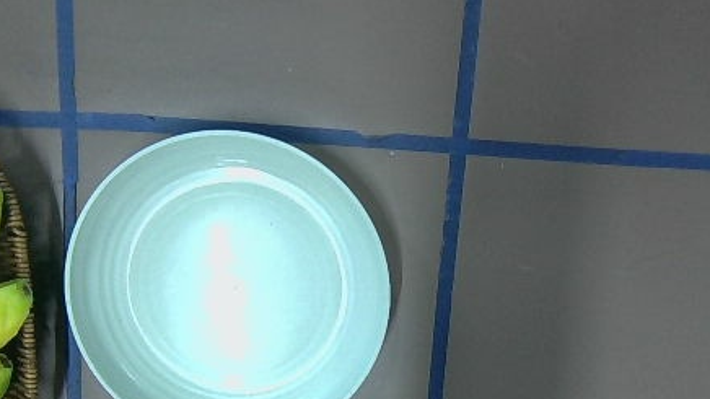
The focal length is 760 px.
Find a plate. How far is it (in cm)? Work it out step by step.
Position in the image: (228, 272)
Edge pixels: (65, 289), (390, 289)
Size in the image = 390 - 65 = 325 px
True size: about 19.7 cm
Depth = focal length * true size / size in the image = 760 * 19.7 / 325 = 46.1 cm
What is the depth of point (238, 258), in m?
0.48
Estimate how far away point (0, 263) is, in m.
0.46
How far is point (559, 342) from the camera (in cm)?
49.8
